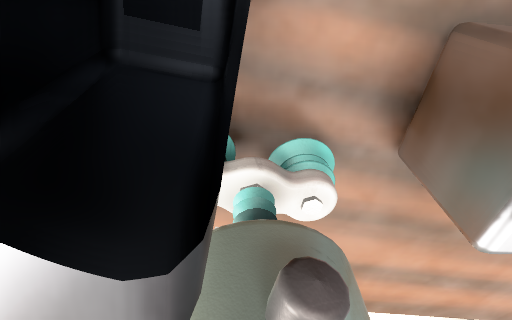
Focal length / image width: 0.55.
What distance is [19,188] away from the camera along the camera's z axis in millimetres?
38

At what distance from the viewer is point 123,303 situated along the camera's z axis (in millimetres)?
18

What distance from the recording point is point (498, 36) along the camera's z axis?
9.5cm

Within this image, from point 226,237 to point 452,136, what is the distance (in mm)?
97

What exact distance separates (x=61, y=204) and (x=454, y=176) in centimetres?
12.2

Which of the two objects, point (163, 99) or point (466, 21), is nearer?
point (163, 99)

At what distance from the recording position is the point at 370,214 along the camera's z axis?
176 mm

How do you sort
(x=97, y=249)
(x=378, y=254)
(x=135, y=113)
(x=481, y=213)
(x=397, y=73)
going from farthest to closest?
(x=378, y=254), (x=397, y=73), (x=481, y=213), (x=135, y=113), (x=97, y=249)

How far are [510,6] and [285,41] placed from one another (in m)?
0.089

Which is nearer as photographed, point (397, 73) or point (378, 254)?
point (397, 73)

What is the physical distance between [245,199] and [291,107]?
0.176 ft

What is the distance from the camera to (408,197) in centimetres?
16.9

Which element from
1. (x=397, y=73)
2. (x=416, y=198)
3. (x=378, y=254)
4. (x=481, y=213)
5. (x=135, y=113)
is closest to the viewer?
(x=135, y=113)

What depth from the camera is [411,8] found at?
11.2cm

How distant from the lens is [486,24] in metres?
0.108

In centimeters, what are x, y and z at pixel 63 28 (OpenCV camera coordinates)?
(-3.9, -2.7, 5.9)

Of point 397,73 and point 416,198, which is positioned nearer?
point 397,73

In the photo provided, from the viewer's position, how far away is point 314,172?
116mm

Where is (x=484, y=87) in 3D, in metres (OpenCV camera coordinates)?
(0.077, -0.025, 0.097)

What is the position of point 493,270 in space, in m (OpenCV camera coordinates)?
(0.179, 0.083, 0.216)

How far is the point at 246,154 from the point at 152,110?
8.5 centimetres

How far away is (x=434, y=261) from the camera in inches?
8.12

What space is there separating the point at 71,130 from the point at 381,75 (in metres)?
0.120
